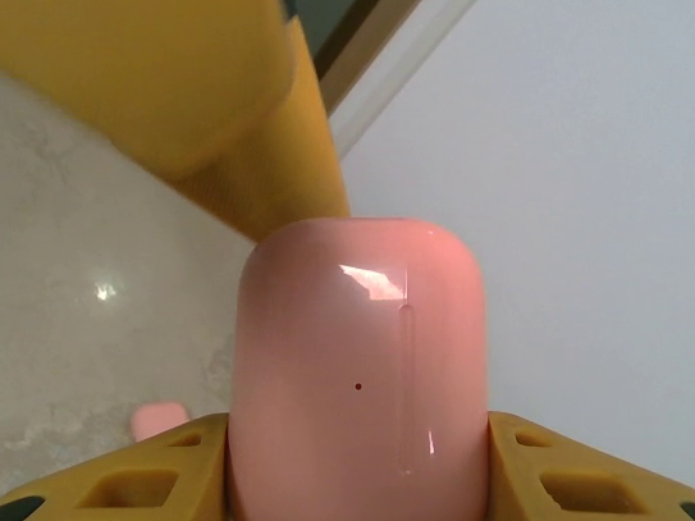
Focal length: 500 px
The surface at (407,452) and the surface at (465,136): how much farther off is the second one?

Just about 0.541m.

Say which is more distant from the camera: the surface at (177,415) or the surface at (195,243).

I think the surface at (195,243).

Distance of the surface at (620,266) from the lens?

Somewhere near 0.513m.

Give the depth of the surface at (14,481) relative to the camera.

I'd estimate 0.335m.

